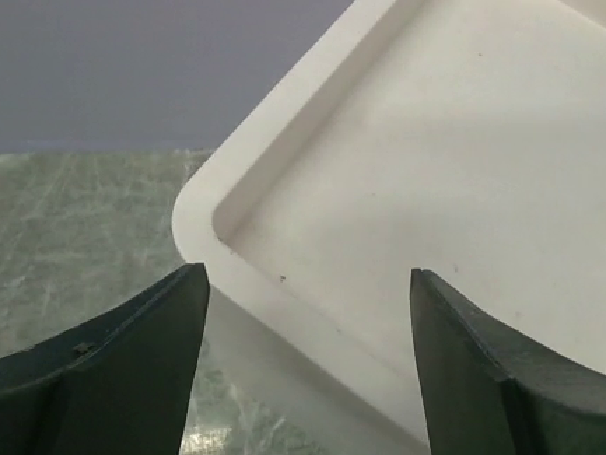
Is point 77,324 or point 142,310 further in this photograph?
point 77,324

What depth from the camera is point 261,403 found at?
440mm

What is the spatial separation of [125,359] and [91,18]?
35.2 cm

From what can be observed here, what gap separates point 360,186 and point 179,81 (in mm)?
252

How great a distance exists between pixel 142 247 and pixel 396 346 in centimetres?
31.5

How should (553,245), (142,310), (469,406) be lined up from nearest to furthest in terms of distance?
(469,406)
(142,310)
(553,245)

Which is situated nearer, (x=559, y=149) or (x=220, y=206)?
(x=220, y=206)

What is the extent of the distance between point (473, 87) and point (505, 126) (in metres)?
0.027

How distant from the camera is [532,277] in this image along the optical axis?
23.9 centimetres

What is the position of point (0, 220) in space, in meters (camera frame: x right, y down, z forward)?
(-0.258, -0.006, 0.478)

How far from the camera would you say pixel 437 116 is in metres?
0.266

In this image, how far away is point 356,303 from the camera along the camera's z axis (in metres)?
0.228

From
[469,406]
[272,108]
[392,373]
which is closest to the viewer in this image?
[469,406]

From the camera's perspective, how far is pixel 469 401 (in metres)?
0.086

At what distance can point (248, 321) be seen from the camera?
0.203 meters

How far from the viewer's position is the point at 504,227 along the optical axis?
0.812ft

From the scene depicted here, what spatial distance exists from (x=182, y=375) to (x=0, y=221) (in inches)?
16.60

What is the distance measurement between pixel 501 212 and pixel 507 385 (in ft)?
0.631

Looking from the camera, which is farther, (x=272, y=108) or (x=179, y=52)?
(x=179, y=52)

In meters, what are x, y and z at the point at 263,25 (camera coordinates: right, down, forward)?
(-0.028, -0.147, 0.397)

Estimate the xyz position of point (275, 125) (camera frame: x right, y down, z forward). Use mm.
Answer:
(-11, -40, 215)

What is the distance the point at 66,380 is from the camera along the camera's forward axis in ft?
0.244

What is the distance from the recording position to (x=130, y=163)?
0.510 m
